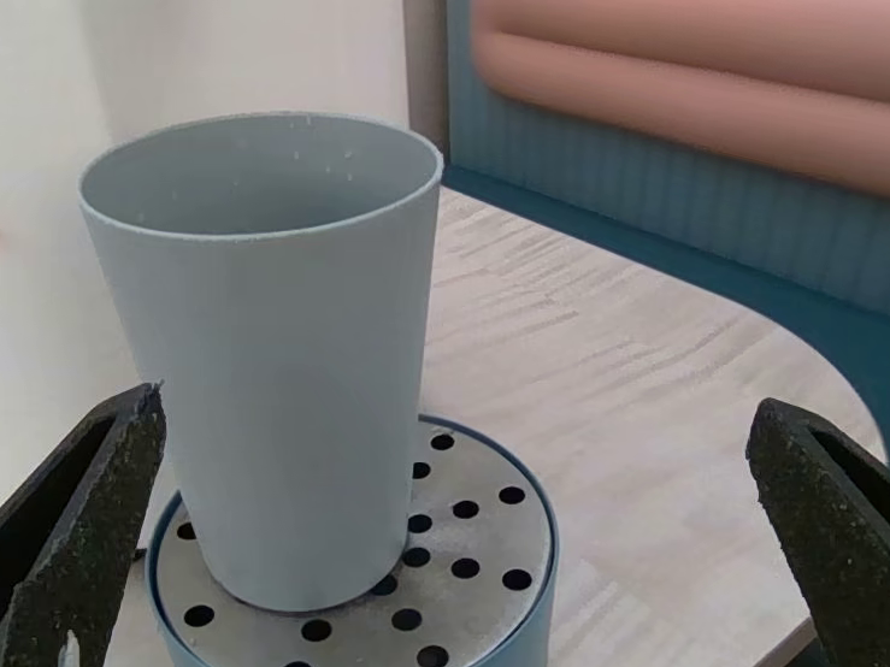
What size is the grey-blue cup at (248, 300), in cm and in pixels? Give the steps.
Actual size ≈ 12.2 cm
Endpoints: (220, 583), (267, 115)
Size in the image = √((267 - 220)² + (583 - 115)²) = 470 px
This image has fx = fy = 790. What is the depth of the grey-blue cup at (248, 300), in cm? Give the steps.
Depth = focal length · actual size / size in the image = 790 · 12.2 / 470 = 20.5 cm
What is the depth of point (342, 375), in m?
0.167
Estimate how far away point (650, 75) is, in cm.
104.6
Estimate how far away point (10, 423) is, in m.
0.254
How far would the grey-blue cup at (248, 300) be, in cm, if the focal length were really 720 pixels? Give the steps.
Depth = focal length · actual size / size in the image = 720 · 12.2 / 470 = 18.7 cm
